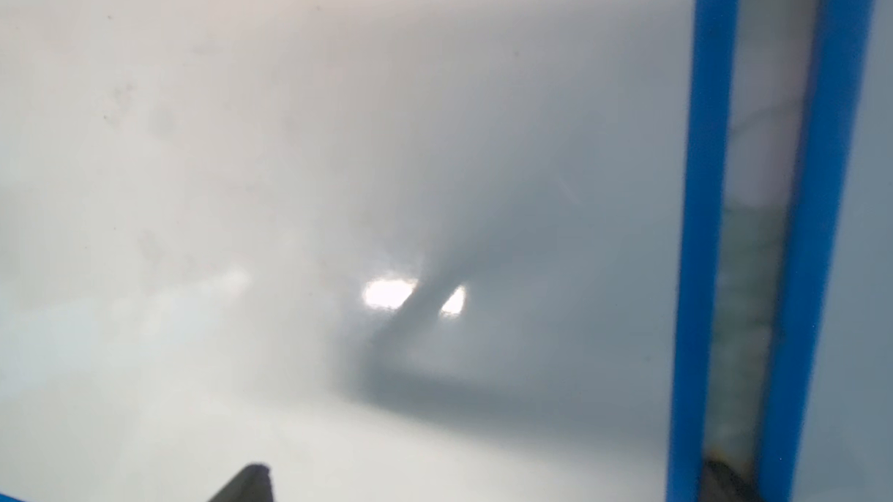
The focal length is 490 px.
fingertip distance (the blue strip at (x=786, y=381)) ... 6.2 centimeters
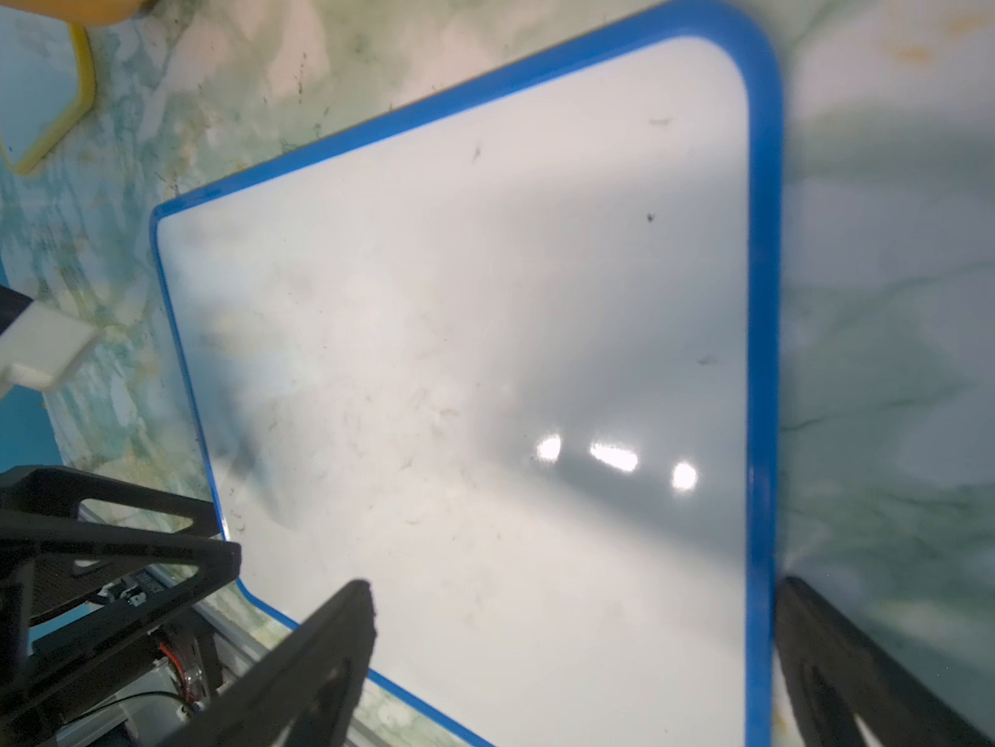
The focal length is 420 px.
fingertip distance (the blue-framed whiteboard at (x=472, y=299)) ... 7.8 centimeters
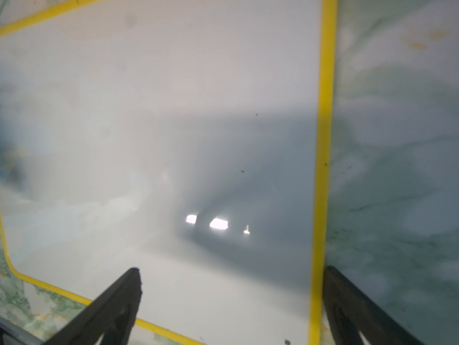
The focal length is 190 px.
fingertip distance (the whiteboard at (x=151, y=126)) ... 9.1 centimeters
